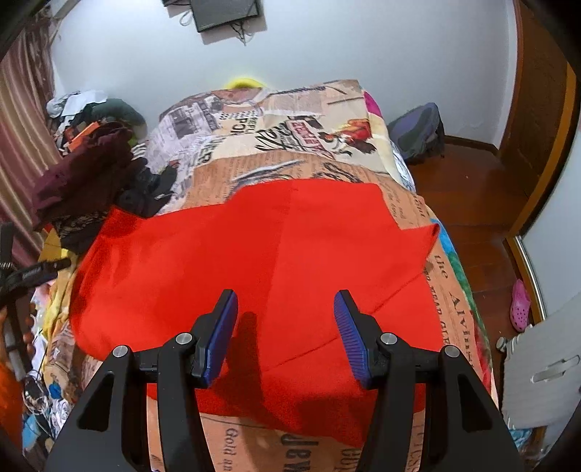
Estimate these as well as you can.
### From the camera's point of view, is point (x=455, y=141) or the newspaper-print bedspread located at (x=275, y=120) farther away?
Point (x=455, y=141)

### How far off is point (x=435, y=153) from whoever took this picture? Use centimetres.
Around 121.8cm

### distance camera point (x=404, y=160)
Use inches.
Around 46.1in

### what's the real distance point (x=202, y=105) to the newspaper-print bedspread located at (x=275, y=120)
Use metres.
Around 0.289m

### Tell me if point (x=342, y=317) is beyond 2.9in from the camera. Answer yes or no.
Yes

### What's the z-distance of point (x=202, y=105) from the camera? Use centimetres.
Around 64.1cm

